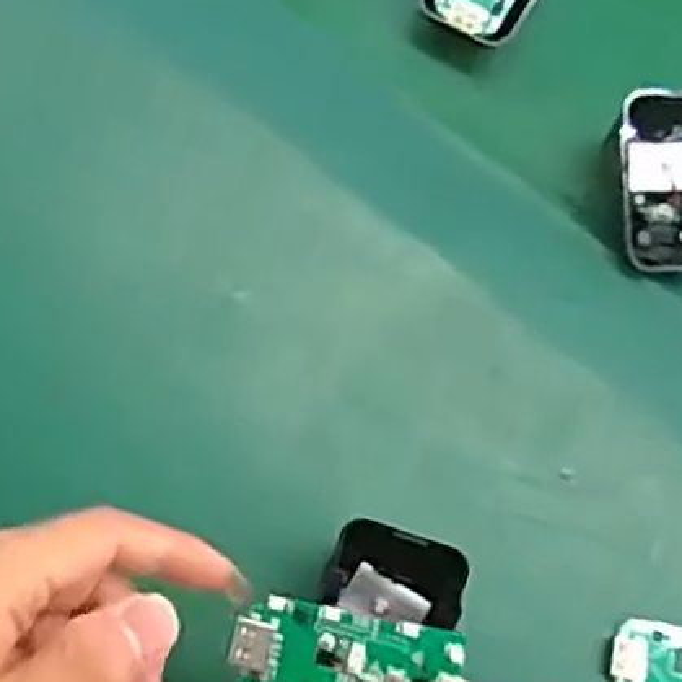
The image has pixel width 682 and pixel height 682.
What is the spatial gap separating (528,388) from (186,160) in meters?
0.186

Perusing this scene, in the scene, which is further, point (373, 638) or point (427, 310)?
point (427, 310)

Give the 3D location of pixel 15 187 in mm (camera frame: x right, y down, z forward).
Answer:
(-150, -70, 494)

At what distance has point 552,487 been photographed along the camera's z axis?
0.426 m

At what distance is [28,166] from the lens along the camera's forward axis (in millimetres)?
495

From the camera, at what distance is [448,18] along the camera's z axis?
0.469 metres

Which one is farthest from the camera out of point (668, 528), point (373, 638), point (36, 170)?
point (36, 170)

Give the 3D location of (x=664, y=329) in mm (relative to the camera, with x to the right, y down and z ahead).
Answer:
(123, -5, 447)

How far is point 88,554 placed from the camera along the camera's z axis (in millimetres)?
291

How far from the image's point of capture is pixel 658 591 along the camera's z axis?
420mm

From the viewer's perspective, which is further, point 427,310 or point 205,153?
point 205,153

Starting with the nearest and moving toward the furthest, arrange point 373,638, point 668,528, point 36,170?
point 373,638 < point 668,528 < point 36,170

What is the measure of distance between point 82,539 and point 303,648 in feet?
0.230

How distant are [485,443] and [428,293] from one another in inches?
2.37

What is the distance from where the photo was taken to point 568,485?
1.396 ft

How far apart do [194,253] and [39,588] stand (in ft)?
0.792

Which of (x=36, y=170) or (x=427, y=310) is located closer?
(x=427, y=310)

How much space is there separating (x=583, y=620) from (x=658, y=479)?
0.060 m

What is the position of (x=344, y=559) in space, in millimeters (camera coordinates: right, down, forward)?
(0, 73, 377)

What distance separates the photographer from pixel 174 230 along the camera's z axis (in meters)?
0.500

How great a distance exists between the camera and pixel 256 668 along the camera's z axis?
0.310 m

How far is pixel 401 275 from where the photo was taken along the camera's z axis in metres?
0.435

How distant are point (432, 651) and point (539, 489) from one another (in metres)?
0.125
